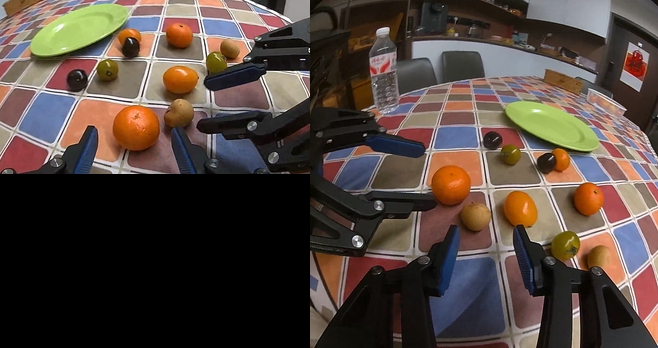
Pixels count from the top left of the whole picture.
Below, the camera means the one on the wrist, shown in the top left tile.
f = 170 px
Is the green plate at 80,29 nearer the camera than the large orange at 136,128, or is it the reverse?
large orange
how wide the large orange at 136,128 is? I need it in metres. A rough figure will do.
0.04
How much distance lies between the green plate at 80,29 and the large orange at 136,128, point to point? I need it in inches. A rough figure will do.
12
